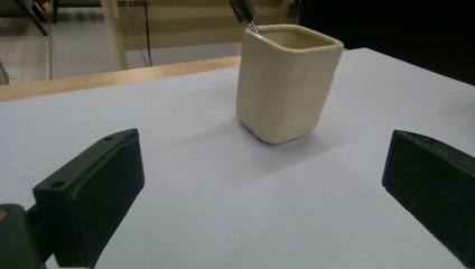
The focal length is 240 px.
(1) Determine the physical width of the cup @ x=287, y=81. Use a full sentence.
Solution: The cup @ x=287, y=81 has a width of 9.6 centimetres.
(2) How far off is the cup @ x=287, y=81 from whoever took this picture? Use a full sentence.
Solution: The z-distance from the camera to the cup @ x=287, y=81 is 21.8 centimetres.
